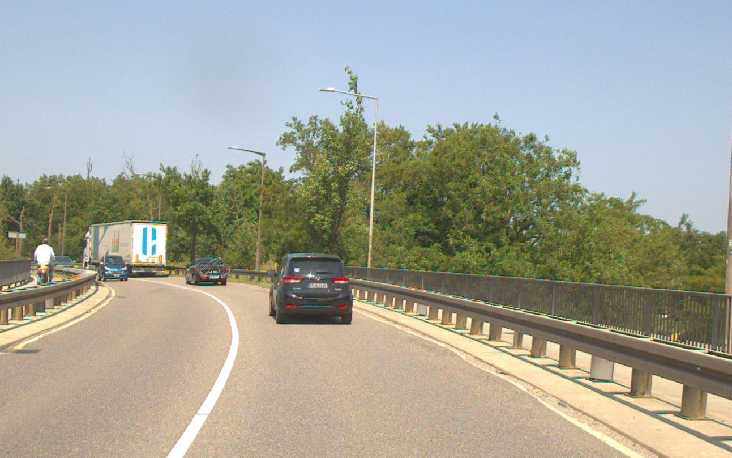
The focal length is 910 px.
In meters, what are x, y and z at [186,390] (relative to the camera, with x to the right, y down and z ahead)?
(-2.07, 1.77, 10.52)

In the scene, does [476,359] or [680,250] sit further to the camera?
[680,250]

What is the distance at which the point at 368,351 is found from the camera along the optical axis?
1520 centimetres

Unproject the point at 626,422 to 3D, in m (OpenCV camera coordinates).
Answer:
(2.40, 1.69, 8.34)

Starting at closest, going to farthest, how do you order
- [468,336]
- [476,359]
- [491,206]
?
[476,359] → [468,336] → [491,206]

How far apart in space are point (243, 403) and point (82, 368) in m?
4.06

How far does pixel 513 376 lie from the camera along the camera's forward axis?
11924 mm

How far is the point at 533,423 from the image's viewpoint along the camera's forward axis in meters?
8.55

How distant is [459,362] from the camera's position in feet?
44.0

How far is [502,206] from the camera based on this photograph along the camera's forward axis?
141 ft

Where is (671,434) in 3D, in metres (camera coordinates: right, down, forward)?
(2.61, 1.67, 7.72)

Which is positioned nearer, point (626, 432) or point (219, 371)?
point (626, 432)

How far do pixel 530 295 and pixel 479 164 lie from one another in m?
20.9

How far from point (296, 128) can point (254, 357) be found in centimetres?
4214

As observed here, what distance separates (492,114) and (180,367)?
111 ft

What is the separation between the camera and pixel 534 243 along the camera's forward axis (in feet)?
152

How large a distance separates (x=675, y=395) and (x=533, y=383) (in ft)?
6.22

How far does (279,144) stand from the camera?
55.3 meters

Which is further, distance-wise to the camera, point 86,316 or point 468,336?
point 86,316

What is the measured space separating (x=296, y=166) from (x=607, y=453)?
162 feet

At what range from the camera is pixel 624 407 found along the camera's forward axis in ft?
29.7

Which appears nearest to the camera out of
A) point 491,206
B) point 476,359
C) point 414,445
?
point 414,445

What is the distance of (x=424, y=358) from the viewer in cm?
1434
